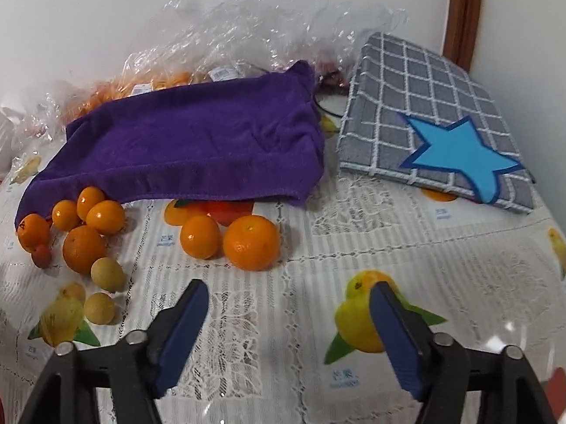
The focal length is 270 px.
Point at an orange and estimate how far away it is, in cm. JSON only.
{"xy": [252, 239], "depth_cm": 17.8}
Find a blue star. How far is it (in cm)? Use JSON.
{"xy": [456, 147], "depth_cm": 25.7}
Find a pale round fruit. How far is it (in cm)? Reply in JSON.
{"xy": [99, 306], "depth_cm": 14.8}
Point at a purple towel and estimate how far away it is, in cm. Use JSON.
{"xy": [238, 139], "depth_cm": 29.4}
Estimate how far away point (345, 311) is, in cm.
16.7
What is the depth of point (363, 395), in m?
0.125
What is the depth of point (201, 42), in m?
0.396
